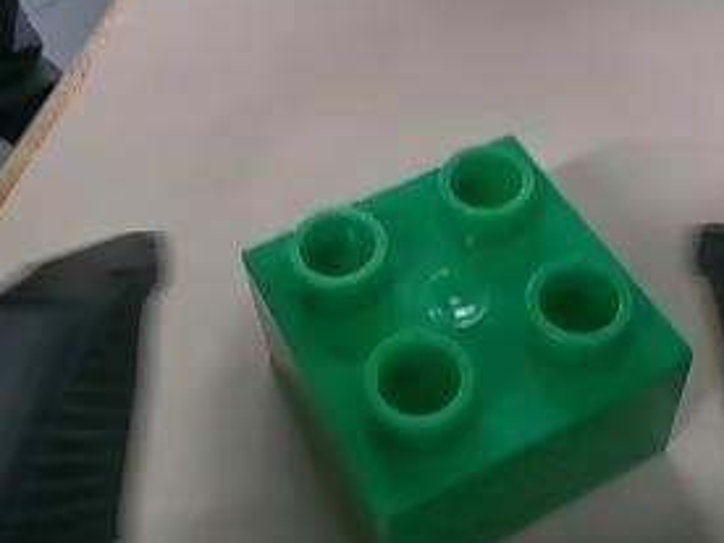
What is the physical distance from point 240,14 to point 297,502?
0.077 meters

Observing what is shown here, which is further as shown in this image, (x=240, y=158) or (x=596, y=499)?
(x=240, y=158)

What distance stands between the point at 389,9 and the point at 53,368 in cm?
9.0

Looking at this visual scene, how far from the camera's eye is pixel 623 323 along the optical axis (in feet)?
0.297

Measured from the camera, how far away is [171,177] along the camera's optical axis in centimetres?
13.6

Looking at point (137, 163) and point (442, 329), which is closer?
point (442, 329)

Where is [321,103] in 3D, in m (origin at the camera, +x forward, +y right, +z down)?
(0.141, -0.006, -0.023)

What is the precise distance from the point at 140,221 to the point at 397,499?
5.9 cm

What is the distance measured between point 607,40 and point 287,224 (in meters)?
0.054

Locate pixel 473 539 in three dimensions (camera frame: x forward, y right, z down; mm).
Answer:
(99, 10, 25)

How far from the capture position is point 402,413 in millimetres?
88

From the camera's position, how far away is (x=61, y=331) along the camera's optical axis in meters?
0.083

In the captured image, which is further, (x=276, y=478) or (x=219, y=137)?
(x=219, y=137)

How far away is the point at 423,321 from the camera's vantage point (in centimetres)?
9.7

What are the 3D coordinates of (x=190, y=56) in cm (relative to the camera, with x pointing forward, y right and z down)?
(14.9, -2.5, -3.1)

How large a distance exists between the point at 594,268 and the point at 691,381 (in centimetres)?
2.4

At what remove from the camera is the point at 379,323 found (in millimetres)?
97

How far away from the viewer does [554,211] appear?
0.338 ft

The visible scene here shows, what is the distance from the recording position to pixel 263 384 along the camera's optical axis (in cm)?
11.6

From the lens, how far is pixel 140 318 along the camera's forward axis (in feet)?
0.332

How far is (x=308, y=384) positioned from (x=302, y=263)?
11 mm
